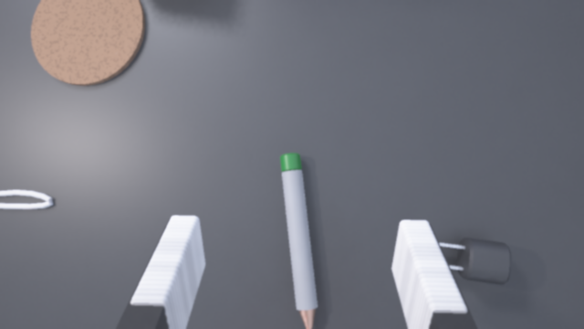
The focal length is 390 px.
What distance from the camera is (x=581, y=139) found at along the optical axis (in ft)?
0.83

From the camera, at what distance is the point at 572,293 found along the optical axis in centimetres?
24.2

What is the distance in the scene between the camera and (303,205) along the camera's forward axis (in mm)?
256

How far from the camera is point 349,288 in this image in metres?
0.26

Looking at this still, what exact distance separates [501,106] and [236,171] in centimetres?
18.4

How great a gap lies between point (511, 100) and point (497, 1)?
2.74 inches

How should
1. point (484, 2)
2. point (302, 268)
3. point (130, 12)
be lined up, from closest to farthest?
1. point (302, 268)
2. point (484, 2)
3. point (130, 12)

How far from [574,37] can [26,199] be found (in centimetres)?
40.2

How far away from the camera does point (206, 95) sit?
0.28 metres

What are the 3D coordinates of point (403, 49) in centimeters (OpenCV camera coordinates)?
(7.8, -8.0, 27.1)

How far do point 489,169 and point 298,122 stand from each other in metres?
0.13

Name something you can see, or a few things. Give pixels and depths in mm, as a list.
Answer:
- charger [483, 260]: 225 mm
- coaster [87, 37]: 295 mm
- marker [298, 238]: 251 mm

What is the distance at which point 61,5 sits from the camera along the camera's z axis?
0.30 m

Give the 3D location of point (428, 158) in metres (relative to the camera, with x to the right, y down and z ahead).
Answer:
(0.091, -0.004, 0.261)

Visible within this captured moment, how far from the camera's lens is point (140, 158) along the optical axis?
0.28m

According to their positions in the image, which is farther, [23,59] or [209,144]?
[23,59]

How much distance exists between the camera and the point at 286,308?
0.26 metres

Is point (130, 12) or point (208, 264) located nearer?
point (208, 264)
